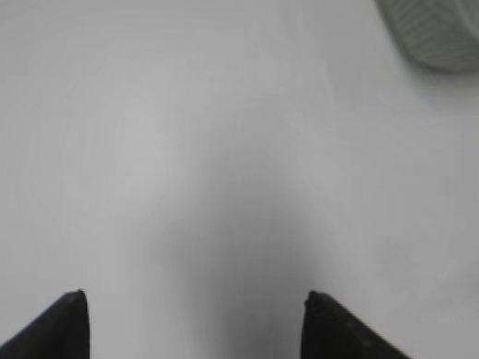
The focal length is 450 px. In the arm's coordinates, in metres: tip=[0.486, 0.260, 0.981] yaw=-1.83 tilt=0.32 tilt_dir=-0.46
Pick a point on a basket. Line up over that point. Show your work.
Basket: at (433, 31)
Spot straight below the gripper: (170, 234)
Gap right in the picture ≈ 0.149 m
Gap up in the picture ≈ 0.124 m
Picture right, in the arm's axes = (cos(yaw), sin(yaw)) = (cos(-1.83), sin(-1.83)) = (-0.256, -0.967)
Picture up, in the arm's axes = (-sin(yaw), cos(yaw)) = (0.967, -0.256)
Move = gap right · picture right + gap up · picture up = 0.149 · (-0.256, -0.967) + 0.124 · (0.967, -0.256) = (0.082, -0.176) m
New position = tip + move = (0.486, 0.260) + (0.082, -0.176) = (0.568, 0.084) m
Length of the move = √(0.082² + (-0.176)²) = 0.194 m
Lined up to begin with (within 0.02 m)? 0.194 ≥ 0.02, so no
